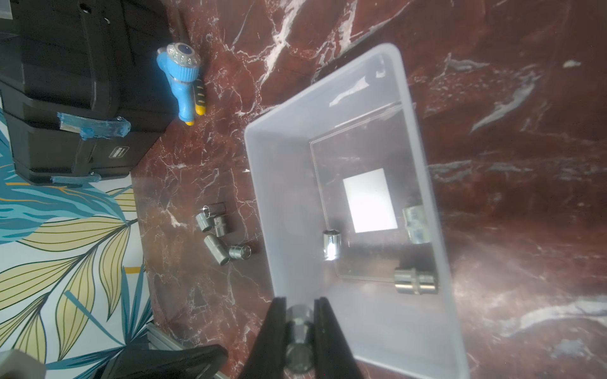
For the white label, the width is 0.03 m.
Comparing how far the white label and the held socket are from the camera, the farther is the white label.
